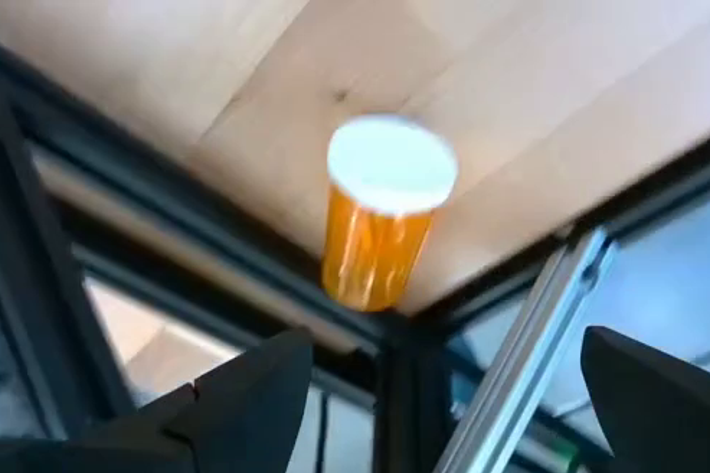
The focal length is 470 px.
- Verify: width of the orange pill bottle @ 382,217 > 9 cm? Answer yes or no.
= no
